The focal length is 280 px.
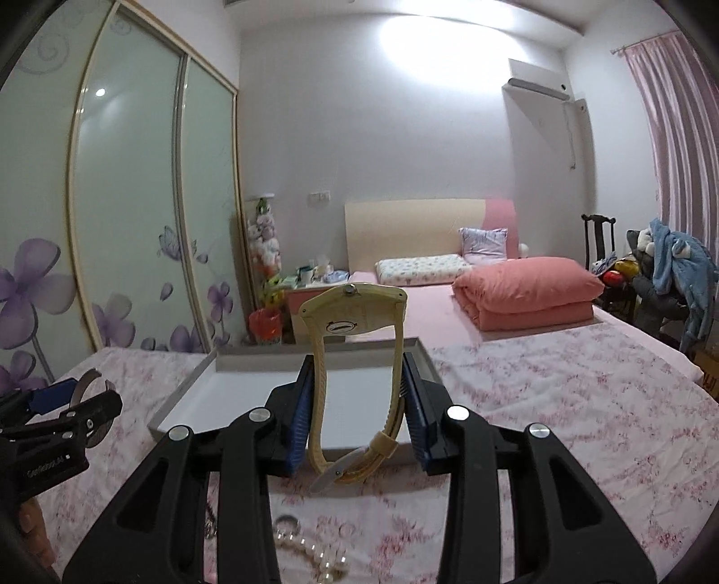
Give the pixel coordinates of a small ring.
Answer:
[287,523]

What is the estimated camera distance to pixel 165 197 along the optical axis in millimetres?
1176

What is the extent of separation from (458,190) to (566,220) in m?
1.237

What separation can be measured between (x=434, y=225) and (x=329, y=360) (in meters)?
1.932

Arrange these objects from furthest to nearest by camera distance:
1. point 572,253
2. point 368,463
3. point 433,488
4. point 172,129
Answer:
point 572,253, point 172,129, point 433,488, point 368,463

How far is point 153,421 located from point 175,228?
4.675ft

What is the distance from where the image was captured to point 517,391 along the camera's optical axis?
0.949 ft

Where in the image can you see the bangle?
(85, 391)

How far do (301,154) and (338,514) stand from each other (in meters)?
2.316

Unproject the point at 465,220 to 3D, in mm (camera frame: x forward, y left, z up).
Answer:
(2091, -862, 577)

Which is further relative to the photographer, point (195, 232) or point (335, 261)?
point (335, 261)

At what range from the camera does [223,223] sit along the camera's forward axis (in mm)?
1844

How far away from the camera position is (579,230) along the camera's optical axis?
2129 mm

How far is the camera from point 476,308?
1234 mm

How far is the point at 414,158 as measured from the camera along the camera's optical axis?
203.7cm

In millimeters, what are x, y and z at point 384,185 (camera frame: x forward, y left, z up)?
(2099, -205, 846)

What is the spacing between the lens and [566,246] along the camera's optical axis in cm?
217.6

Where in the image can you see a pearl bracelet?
(318,556)

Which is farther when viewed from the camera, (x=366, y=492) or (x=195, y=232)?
(x=195, y=232)

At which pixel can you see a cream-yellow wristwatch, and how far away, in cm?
(354, 310), 11.3 cm

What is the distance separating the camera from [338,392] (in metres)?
0.335
